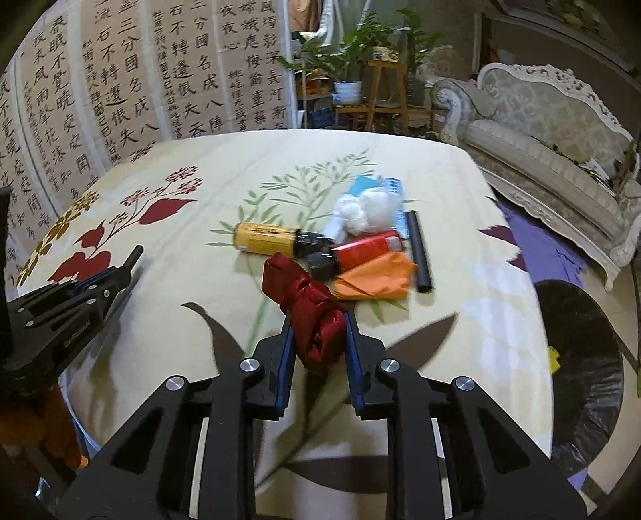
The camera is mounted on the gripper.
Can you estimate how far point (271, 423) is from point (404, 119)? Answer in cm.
152.4 cm
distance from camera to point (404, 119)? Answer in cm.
122.6 cm
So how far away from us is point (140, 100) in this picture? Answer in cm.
62.8 cm
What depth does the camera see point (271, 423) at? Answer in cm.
10.9 cm
